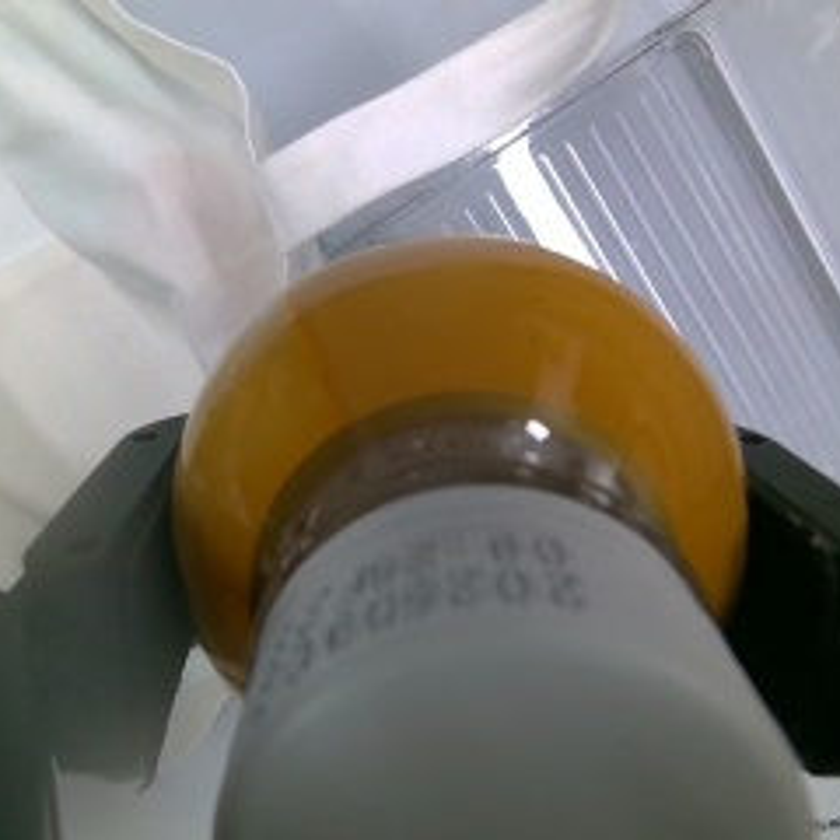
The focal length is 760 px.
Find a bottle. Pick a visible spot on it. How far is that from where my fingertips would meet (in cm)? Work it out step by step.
Where the fingertips would meet: at (430, 463), depth ≈ 11.2 cm
Bottle: at (460, 509), depth ≈ 6.4 cm
Forward = object depth - fingertip depth = 6.4 - 11.2 = -4.8 cm
Right of the fingertips ≈ -0.1 cm
Down from the fingertips ≈ 0.1 cm
Total distance = √(forward² + right² + down²) = √((-4.8)² + (-0.1)² + 0.1²) = 4.8 cm
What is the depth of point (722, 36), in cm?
26.4
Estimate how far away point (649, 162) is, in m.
0.274
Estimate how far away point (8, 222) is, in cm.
29.2
